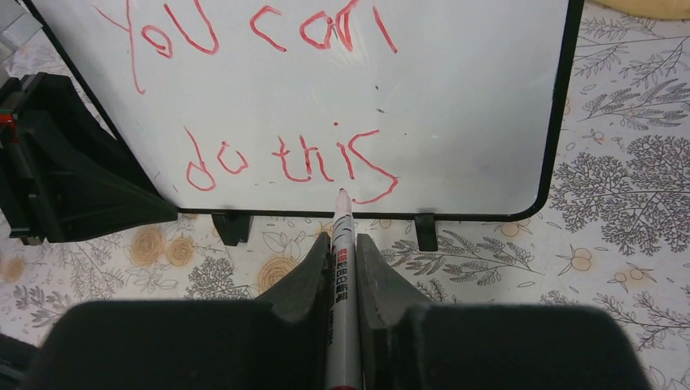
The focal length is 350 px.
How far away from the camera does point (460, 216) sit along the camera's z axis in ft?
0.77

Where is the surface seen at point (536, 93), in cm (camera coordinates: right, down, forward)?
(9.5, -5.4, 17.7)

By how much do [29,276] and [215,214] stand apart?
0.25 m

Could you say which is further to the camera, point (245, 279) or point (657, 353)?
point (245, 279)

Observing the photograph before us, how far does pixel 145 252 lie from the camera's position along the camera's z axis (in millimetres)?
330

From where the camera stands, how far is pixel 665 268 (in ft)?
0.70

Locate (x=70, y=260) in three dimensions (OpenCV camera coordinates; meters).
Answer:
(-0.283, 0.062, 0.354)

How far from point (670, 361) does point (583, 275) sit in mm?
61

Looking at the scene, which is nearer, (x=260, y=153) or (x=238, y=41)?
(x=238, y=41)

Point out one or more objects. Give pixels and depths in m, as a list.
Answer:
- white marker (341,276): 0.113 m

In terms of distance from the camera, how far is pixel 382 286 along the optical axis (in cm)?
8.9

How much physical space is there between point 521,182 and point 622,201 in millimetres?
83

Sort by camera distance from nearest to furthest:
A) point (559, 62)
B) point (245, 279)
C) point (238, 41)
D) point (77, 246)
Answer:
1. point (559, 62)
2. point (238, 41)
3. point (245, 279)
4. point (77, 246)

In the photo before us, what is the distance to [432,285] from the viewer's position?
0.25 meters

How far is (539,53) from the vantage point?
16.5cm

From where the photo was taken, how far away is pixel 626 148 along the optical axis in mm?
240

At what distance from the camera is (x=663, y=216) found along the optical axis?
0.22m

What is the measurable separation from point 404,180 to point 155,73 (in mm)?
173
